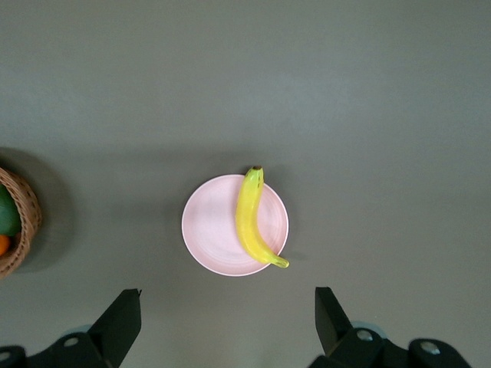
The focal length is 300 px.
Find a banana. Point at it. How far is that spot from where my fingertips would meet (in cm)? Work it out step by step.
Where the fingertips would meet: pixel (227, 293), depth: about 16.4 cm
Banana: pixel (253, 243), depth: about 54.6 cm
Forward = object depth - fingertip depth = 54.6 - 16.4 = 38.2 cm
Right of the fingertips: about 2.2 cm
Down from the fingertips: about 4.7 cm
Distance = sqrt(forward^2 + right^2 + down^2) = sqrt(38.2^2 + 2.2^2 + 4.7^2) = 38.6 cm
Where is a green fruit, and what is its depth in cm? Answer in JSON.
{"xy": [11, 226], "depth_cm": 50.7}
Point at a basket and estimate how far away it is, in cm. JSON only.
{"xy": [18, 187], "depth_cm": 49.1}
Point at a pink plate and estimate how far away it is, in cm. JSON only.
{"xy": [212, 241], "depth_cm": 57.5}
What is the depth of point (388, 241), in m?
0.582
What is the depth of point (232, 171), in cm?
55.4
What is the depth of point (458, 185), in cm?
55.8
